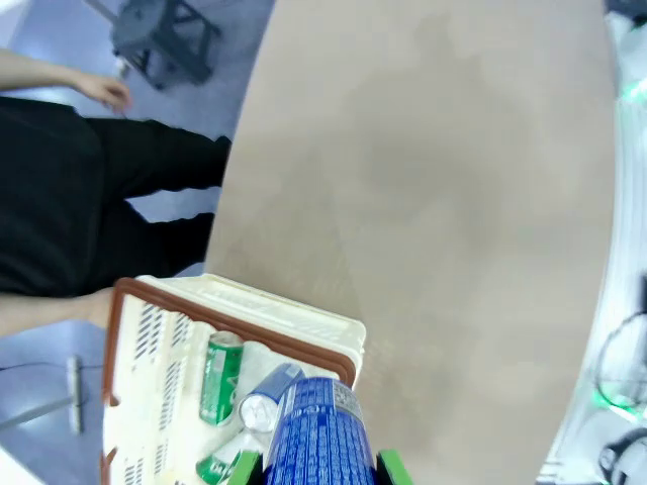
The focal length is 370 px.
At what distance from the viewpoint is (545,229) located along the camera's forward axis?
45.1cm

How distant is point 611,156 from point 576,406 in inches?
15.62

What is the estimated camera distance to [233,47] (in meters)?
1.226

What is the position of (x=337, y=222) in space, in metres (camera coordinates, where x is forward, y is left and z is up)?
(0.500, -0.020, 0.035)

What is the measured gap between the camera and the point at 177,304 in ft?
0.952

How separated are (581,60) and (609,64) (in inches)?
2.07

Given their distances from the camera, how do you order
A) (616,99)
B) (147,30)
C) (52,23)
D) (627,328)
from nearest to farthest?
1. (616,99)
2. (627,328)
3. (147,30)
4. (52,23)

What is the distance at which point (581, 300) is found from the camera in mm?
439

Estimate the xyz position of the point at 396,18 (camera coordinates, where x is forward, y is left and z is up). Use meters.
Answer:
(0.409, -0.097, 0.301)

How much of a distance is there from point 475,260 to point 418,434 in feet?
0.882

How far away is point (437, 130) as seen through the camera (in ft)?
1.457

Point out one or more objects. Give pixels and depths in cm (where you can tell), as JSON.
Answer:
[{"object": "basket", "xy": [294, 318]}, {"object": "green can", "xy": [220, 377], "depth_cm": 41.1}, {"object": "blue can", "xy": [315, 438]}]

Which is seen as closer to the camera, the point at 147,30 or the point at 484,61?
the point at 484,61

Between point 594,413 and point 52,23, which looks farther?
point 52,23

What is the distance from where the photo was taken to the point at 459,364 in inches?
18.02

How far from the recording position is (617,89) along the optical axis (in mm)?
372

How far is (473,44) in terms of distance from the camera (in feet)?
1.317

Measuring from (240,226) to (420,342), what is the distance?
30.1 cm
